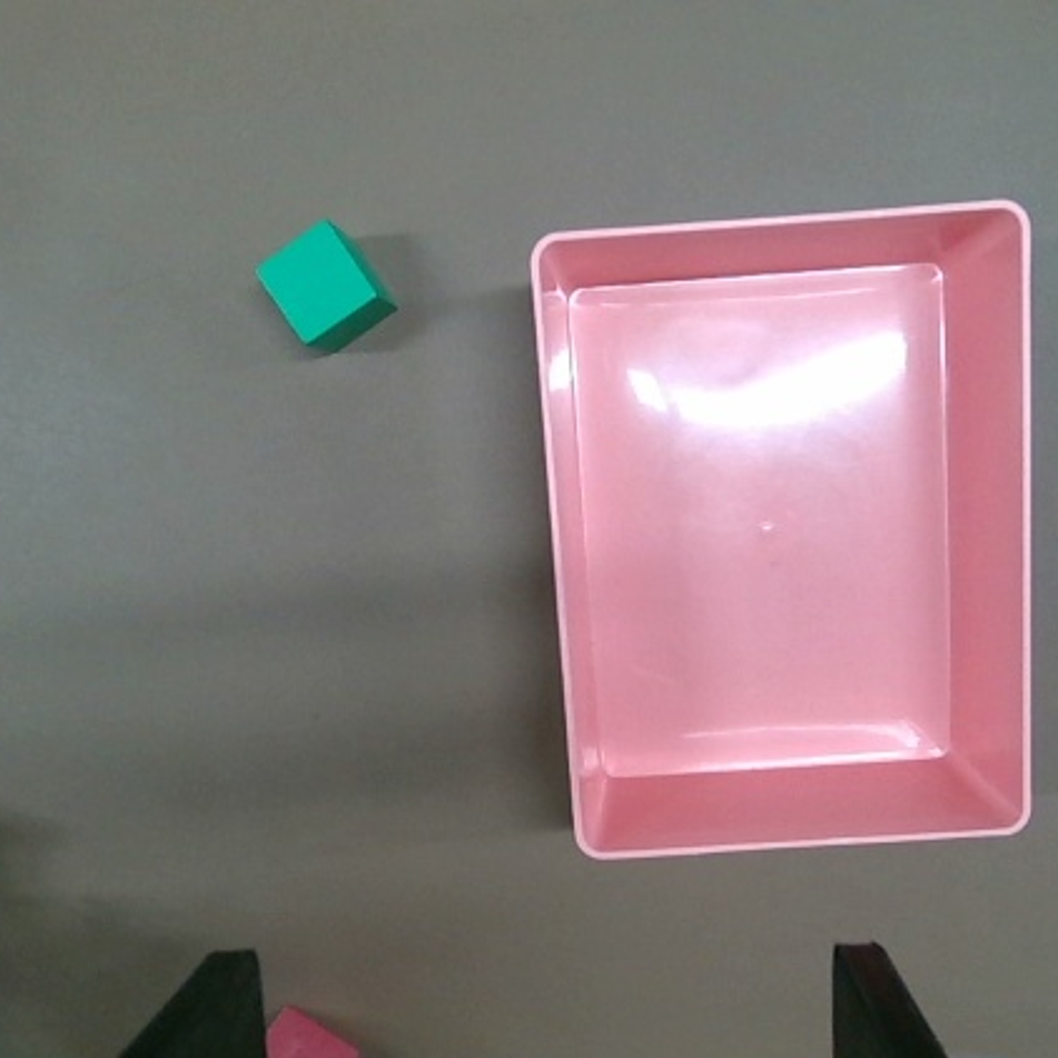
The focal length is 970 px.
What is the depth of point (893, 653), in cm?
59.6
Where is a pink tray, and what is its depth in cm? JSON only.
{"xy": [788, 399], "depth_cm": 57.3}
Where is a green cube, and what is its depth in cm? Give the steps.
Location: (332, 299)
Endpoints: (284, 317), (364, 261)
Size in pixels = √((364 − 284)² + (317 − 261)²) = 98 px
Actual size ≈ 5.3 cm
Distance from the camera = focal length × actual size ÷ size in pixels = 970 × 5.3 ÷ 98 = 52.5 cm
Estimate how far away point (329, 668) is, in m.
0.606
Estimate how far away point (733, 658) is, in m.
0.599
